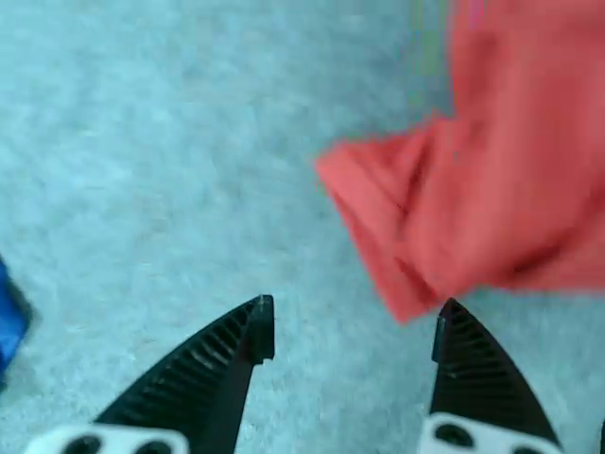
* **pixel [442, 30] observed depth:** 0.20 metres.
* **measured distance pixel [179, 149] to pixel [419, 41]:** 0.13 metres.
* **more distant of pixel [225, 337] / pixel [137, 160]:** Pixel [137, 160].
